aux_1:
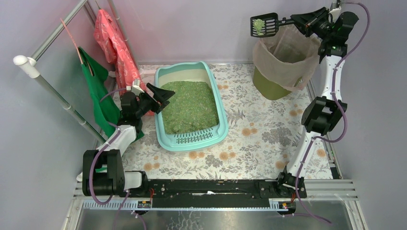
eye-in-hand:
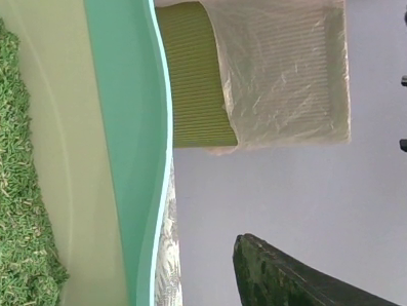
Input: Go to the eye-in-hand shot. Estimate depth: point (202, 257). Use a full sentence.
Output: The estimated depth of point (202, 257) from the camera is 918 mm.
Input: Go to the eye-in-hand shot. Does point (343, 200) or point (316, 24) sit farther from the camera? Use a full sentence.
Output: Of point (343, 200) and point (316, 24), the one farther from the camera is point (343, 200).
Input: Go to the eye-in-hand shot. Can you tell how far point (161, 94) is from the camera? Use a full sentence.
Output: The distance from the camera to point (161, 94) is 340 mm.
